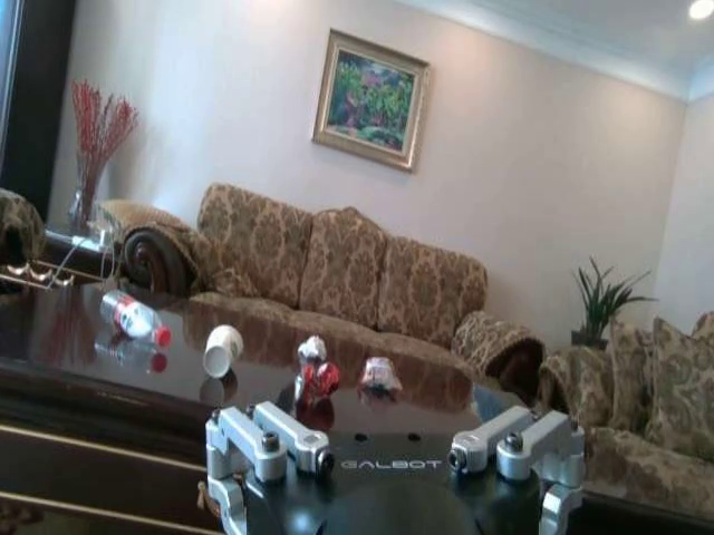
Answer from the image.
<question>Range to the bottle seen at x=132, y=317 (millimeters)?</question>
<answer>906 millimeters</answer>
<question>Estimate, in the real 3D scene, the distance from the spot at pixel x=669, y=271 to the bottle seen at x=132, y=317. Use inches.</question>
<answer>153.3 inches</answer>
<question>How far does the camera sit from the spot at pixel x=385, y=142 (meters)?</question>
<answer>2.971 meters</answer>
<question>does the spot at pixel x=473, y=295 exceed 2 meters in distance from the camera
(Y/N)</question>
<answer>Y</answer>
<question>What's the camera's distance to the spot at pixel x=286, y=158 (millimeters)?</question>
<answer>2902 millimeters</answer>
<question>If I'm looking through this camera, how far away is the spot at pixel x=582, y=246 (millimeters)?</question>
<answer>3131 millimeters</answer>
